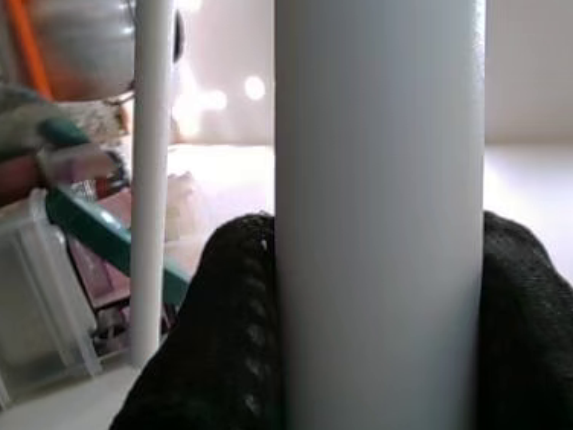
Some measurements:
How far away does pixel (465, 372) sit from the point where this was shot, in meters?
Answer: 0.074
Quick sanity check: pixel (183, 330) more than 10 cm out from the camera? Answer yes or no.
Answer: No
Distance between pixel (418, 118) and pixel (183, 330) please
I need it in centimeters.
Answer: 3.5
